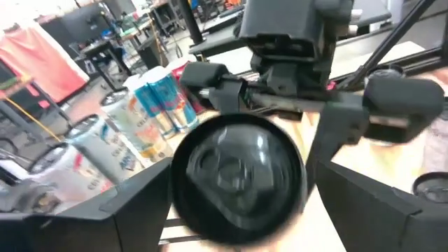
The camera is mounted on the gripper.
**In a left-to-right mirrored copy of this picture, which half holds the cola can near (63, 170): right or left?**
Right

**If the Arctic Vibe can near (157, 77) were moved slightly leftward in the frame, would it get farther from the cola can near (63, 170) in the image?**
No

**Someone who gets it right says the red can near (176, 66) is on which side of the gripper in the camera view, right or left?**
Left

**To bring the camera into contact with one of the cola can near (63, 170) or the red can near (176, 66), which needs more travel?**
The red can

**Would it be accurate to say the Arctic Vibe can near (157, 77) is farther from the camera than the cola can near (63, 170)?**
Yes

